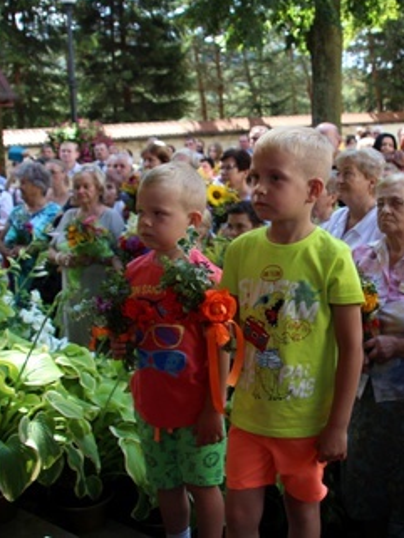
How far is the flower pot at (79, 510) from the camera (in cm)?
352.5
